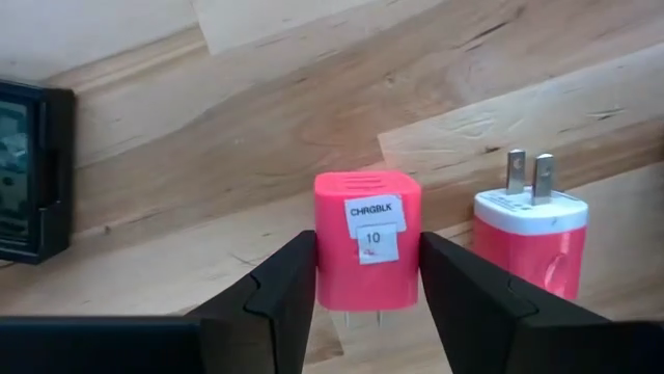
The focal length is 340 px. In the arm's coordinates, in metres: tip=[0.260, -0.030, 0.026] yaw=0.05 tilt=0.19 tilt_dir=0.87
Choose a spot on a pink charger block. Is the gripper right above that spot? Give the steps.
Pink charger block: at (368, 239)
Going straight down, the gripper lands at: (365, 248)
Error right in the picture ≈ -0.001 m
Error up in the picture ≈ 0.007 m
Picture right, in the arm's axes = (cos(yaw), sin(yaw)) = (cos(0.05), sin(0.05)) = (0.999, 0.050)
Picture up, in the arm's axes = (-sin(yaw), cos(yaw)) = (-0.050, 0.999)
Move = error right × picture right + error up × picture up = -0.001 × (0.999, 0.050) + 0.007 × (-0.050, 0.999) = (-0.001, 0.007) m
Target = tip + move = (0.260, -0.030) + (-0.001, 0.007) = (0.259, -0.023) m
Length of the move = √((-0.001)² + 0.007²) = 0.007 m
Lined up (within 0.02 m)? 0.007 < 0.02, so yes
